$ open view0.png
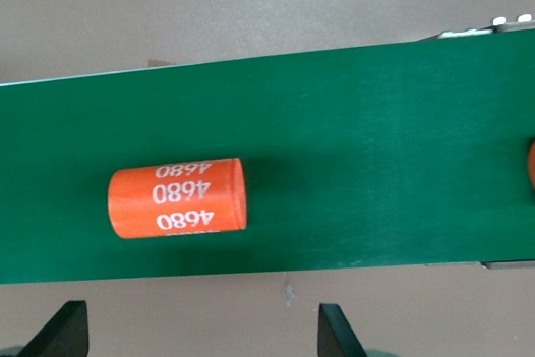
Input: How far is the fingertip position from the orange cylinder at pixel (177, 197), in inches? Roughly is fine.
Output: 3 inches from the fingertips.
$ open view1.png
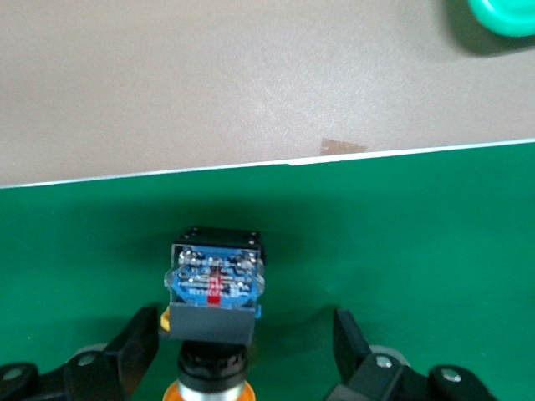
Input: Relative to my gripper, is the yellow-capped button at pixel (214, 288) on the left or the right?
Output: Left, no doubt.
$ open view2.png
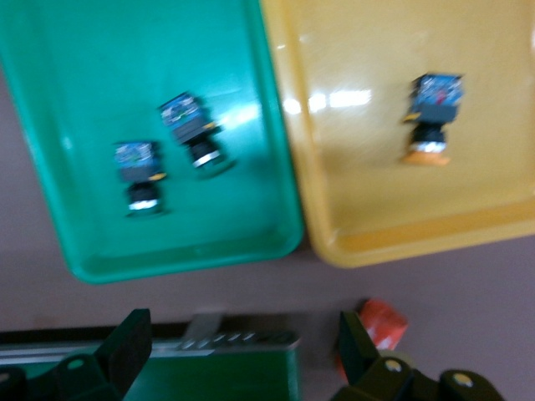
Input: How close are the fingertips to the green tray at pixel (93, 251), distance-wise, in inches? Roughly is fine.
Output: Close to 11 inches.
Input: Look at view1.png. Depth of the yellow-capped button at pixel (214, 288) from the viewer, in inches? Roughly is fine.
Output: Roughly 5 inches from the viewpoint.
